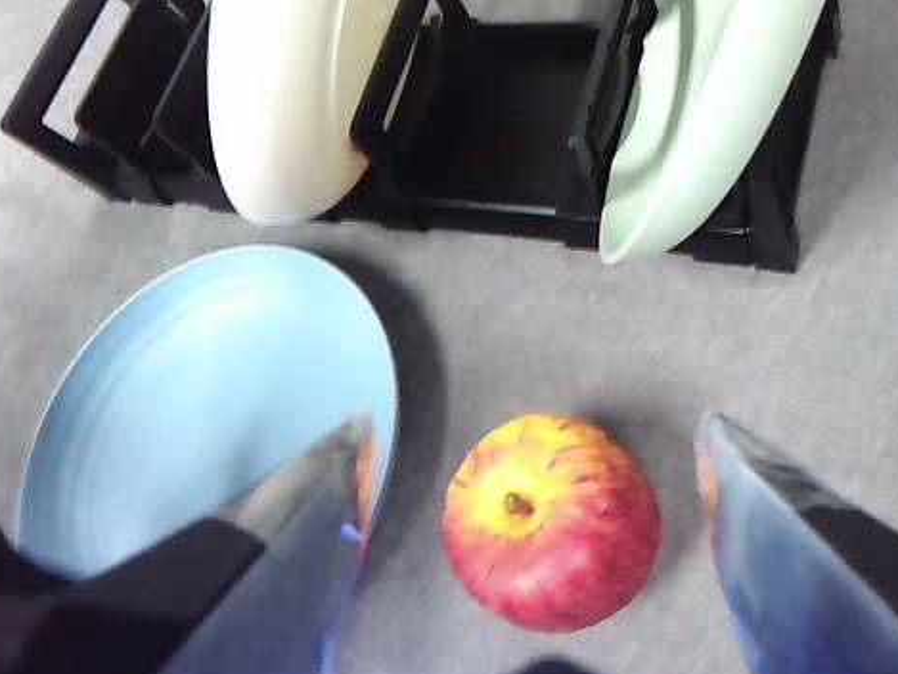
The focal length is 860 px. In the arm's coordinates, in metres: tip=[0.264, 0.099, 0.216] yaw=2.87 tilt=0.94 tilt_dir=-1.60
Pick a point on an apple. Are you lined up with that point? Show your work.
Apple: at (552, 514)
Going straight down, the gripper lands at: (723, 631)
Offset right in the picture ≈ -0.042 m
Offset up in the picture ≈ 0.027 m
Picture right, in the arm's axes = (cos(yaw), sin(yaw)) = (cos(2.87), sin(2.87)) = (-0.963, 0.268)
Picture up, in the arm's axes = (-sin(yaw), cos(yaw)) = (-0.268, -0.963)
Move = offset right × picture right + offset up × picture up = -0.042 × (-0.963, 0.268) + 0.027 × (-0.268, -0.963) = (0.033, -0.037) m
Target = tip + move = (0.264, 0.099) + (0.033, -0.037) = (0.297, 0.062) m
Length of the move = √(0.033² + (-0.037)²) = 0.050 m
Lined up (within 0.02 m)? 0.050 ≥ 0.02, so no
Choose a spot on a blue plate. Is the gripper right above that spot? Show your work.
Blue plate: at (238, 359)
Going straight down, the gripper lands at: (723, 631)
Offset right in the picture ≈ -0.226 m
Offset up in the picture ≈ 0.135 m
Picture right, in the arm's axes = (cos(yaw), sin(yaw)) = (cos(2.87), sin(2.87)) = (-0.963, 0.268)
Picture up, in the arm's axes = (-sin(yaw), cos(yaw)) = (-0.268, -0.963)
Move = offset right × picture right + offset up × picture up = -0.226 × (-0.963, 0.268) + 0.135 × (-0.268, -0.963) = (0.181, -0.191) m
Target = tip + move = (0.264, 0.099) + (0.181, -0.191) = (0.445, -0.092) m
Length of the move = √(0.181² + (-0.191)²) = 0.263 m
Lined up (within 0.02 m)? 0.263 ≥ 0.02, so no
